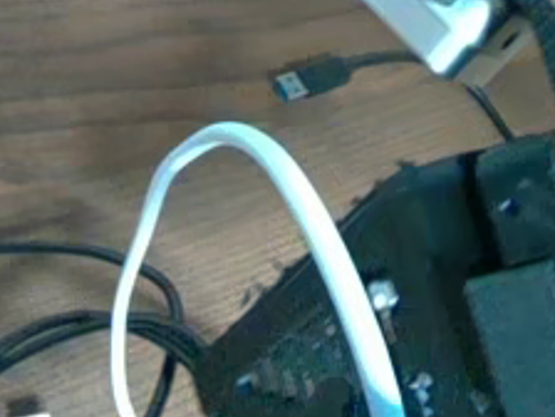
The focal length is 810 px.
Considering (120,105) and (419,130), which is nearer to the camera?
(120,105)

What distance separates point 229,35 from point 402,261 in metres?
0.26

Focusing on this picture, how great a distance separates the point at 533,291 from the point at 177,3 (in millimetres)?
280

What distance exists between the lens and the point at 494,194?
13.6 cm

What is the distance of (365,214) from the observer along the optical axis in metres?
0.15

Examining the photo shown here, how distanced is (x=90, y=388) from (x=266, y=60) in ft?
0.54

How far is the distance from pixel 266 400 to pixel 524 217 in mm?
78

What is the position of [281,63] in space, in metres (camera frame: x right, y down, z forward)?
(0.003, -0.070, 0.390)

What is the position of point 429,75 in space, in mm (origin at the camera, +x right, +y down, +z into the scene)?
(83, -72, 425)

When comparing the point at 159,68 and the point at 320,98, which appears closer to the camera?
the point at 159,68

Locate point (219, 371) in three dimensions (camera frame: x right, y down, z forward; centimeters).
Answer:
(-1.2, 3.6, 19.1)

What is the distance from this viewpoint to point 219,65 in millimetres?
375

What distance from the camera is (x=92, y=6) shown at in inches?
14.10

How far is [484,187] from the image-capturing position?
0.14 meters

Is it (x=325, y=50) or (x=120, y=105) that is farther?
(x=325, y=50)

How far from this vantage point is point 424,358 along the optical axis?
5.75 inches

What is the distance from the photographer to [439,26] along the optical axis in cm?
16.2

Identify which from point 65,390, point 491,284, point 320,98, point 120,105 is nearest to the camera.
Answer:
point 491,284

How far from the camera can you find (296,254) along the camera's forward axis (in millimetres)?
366

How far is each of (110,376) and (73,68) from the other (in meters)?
0.13

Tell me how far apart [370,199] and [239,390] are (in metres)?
0.06

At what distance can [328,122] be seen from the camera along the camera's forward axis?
392 mm

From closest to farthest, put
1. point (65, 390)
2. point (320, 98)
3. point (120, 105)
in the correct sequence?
point (65, 390) < point (120, 105) < point (320, 98)
